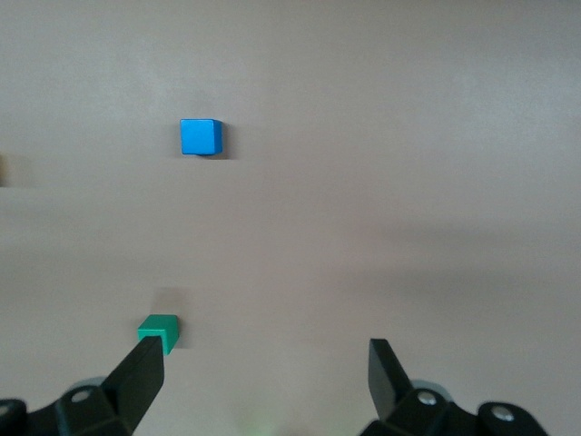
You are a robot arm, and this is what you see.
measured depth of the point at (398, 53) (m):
0.514
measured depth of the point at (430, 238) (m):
0.573
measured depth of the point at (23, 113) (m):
0.545
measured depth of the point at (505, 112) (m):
0.527
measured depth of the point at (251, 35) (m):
0.514
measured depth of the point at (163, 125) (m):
0.545
